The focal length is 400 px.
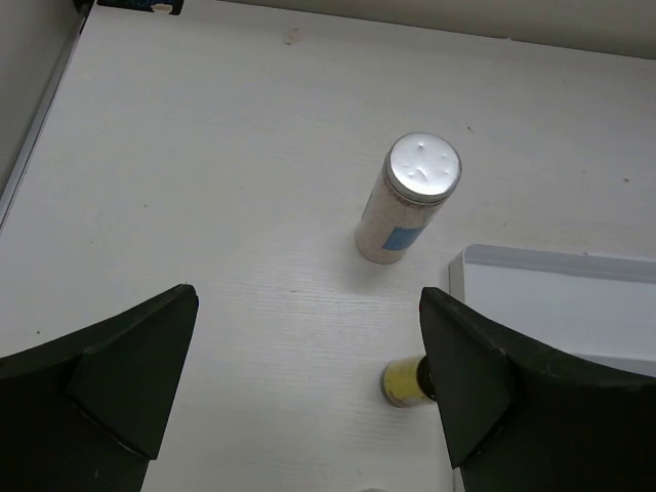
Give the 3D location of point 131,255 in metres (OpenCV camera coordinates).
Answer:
(-0.193, 0.006, 0.411)

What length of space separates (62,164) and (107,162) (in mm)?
49

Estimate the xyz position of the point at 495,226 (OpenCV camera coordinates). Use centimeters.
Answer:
(20.2, -2.7, 46.1)

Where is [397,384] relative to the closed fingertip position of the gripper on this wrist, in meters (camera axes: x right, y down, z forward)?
(0.071, 0.098, 0.190)

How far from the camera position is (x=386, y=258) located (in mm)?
416

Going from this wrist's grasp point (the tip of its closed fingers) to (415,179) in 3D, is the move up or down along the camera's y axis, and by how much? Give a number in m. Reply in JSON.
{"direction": "up", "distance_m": 0.069}

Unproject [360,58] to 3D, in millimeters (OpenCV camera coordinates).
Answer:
(54, -257, 538)

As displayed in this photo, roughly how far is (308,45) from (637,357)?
533 millimetres

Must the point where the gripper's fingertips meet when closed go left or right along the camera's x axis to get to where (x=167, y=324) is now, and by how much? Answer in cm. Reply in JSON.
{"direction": "left", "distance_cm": 4.2}

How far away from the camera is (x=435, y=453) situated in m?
0.367

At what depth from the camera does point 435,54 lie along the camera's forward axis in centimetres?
55.3

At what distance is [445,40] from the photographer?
56.5cm

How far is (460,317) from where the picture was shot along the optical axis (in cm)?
10.8

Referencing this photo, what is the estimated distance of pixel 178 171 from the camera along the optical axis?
1.482 feet

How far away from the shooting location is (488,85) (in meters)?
0.540

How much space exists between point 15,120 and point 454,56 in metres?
0.566

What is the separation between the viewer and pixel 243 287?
1.341 ft

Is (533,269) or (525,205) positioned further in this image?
(525,205)

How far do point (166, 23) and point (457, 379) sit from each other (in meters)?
0.597

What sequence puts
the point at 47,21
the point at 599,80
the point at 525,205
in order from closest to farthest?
the point at 525,205 < the point at 47,21 < the point at 599,80

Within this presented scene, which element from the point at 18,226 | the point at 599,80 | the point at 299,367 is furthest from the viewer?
the point at 599,80

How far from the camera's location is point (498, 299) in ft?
1.386

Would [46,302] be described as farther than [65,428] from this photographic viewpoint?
Yes

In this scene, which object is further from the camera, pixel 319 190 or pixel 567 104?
pixel 567 104

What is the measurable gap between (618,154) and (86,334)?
62.7 cm

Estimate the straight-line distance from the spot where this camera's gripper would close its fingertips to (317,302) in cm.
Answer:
26.3

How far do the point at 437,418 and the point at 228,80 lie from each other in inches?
17.92
